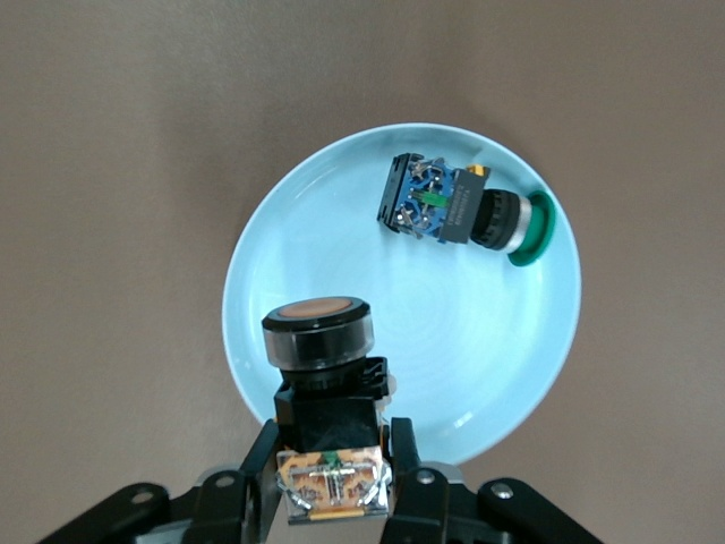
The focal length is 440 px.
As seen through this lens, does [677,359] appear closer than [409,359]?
No

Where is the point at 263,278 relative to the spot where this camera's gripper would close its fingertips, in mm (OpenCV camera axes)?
(-39, -62, 49)

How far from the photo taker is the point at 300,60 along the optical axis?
0.643 feet

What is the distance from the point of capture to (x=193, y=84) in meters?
0.19

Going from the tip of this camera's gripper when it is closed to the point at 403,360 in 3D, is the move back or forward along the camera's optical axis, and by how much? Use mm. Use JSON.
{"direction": "forward", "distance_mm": 78}

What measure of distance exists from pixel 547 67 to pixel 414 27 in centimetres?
7.2

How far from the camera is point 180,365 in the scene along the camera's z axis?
219 millimetres

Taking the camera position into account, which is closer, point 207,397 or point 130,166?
point 130,166

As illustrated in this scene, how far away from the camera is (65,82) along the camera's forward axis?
0.593 feet

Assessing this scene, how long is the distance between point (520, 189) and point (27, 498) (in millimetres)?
294

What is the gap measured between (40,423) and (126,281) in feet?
0.28

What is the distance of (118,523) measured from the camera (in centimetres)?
9.9

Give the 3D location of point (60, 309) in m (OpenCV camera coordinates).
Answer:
(-0.142, 0.015, 0.202)

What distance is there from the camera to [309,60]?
0.646ft

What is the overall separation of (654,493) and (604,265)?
180 mm

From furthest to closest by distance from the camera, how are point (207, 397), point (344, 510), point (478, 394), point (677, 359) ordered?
point (677, 359) → point (478, 394) → point (207, 397) → point (344, 510)

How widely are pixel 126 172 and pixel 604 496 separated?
0.35 metres

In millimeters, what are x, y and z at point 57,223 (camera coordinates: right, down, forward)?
(-137, -24, 193)

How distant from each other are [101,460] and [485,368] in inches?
8.33

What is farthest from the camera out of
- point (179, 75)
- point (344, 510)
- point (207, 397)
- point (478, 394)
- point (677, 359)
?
point (677, 359)

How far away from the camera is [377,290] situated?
0.23m

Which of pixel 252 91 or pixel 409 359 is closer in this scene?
pixel 252 91

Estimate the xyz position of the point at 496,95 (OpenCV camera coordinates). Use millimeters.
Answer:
(65, -90, 217)

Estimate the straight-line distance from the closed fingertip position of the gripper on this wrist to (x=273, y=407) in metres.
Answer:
0.07

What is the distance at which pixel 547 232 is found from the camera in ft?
0.67

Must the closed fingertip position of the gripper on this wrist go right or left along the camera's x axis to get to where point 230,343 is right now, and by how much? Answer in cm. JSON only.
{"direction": "left", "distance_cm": 5.3}

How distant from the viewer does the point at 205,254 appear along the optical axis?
20.9cm
